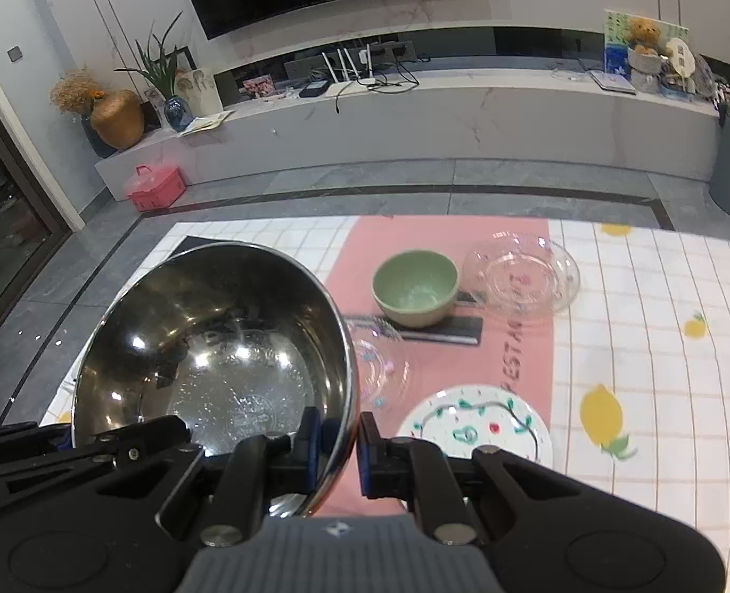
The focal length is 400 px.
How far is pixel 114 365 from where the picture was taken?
0.145m

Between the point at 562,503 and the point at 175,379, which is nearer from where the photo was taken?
the point at 562,503

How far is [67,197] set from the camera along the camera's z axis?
2017mm

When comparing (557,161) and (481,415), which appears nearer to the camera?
(481,415)

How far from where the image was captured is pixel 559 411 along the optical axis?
1.154ft

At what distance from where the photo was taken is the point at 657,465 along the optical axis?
0.282m

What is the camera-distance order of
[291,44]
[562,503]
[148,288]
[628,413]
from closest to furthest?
[562,503] < [148,288] < [628,413] < [291,44]

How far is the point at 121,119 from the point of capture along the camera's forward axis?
1.777 m

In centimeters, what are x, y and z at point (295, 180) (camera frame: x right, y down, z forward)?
(-29.6, -50.8, 167.6)

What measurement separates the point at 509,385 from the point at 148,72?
2.142 metres

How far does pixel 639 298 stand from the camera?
41.4cm

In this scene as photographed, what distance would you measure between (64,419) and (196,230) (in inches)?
17.78

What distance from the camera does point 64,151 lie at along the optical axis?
190.2 cm

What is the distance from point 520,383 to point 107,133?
2388mm

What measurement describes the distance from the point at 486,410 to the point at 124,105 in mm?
2328

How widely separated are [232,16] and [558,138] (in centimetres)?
142.7

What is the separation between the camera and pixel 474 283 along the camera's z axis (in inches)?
18.94

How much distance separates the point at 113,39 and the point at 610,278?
247.7cm

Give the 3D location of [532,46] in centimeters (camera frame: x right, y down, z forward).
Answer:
(70.0, -104.1, 130.9)

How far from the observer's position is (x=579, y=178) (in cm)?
127.8

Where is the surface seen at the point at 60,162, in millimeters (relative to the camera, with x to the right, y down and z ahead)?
(-1916, -911, 1905)

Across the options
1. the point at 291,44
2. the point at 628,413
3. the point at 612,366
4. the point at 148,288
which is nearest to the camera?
the point at 148,288
